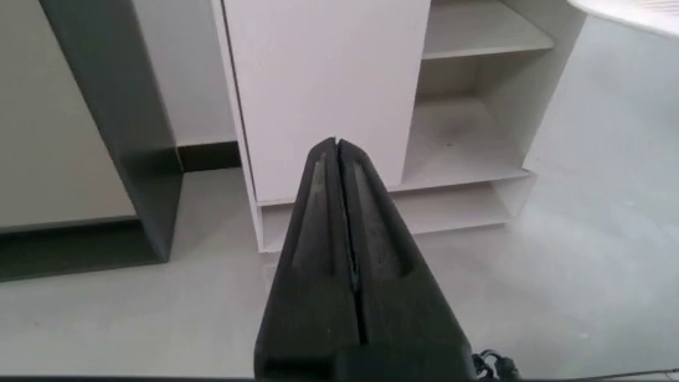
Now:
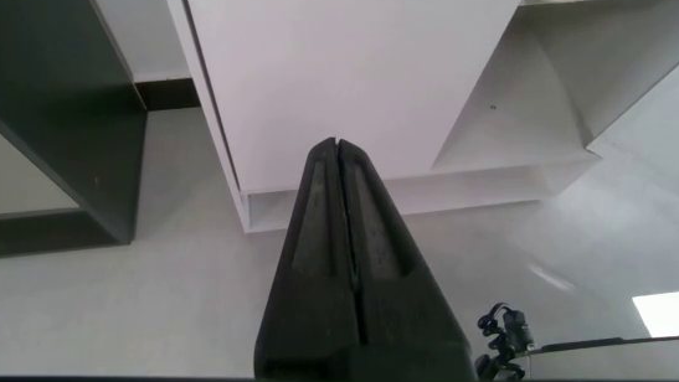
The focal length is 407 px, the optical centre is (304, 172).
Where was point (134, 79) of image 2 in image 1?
[177, 144]
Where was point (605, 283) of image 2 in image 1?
[568, 286]
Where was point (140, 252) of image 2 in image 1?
[174, 271]
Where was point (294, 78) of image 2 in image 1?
[292, 97]
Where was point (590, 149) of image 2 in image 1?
[524, 167]
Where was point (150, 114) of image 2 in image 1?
[185, 175]
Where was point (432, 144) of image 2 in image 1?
[397, 158]
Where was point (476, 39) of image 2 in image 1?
[404, 68]
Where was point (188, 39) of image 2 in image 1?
[228, 66]
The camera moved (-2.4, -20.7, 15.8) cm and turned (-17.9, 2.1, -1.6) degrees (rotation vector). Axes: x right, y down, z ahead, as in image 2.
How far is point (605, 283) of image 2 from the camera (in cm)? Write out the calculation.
Match in image 1: (568, 286)
Lens distortion: small
Corrected for the turn = (568, 286) rotated by (17.9, -2.1, 1.6) degrees = (536, 162)
Shift in y = 162 − 283 = -121 px
Pixels from centre = 162 − 172 = -10 px
Depth = (focal length × move down − pixels from centre × move ahead) / shift = (407 × (-20.7) − (-10) × 15.8) / (-121) = (-8424.9 − (-158)) / (-121) = -8266.9 / (-121) = 68.3 cm
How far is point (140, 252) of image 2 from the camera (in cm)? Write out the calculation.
Match in image 1: (174, 271)
Lens distortion: small
Corrected for the turn = (174, 271) rotated by (17.9, -2.1, 1.6) degrees = (160, 139)
Shift in y = 139 − 252 = -113 px
Pixels from centre = 139 − 172 = -33 px
Depth = (focal length × move down − pixels from centre × move ahead) / shift = (407 × (-20.7) − (-33) × 15.8) / (-113) = (-8424.9 − (-521.4)) / (-113) = -7903.5 / (-113) = 69.9 cm
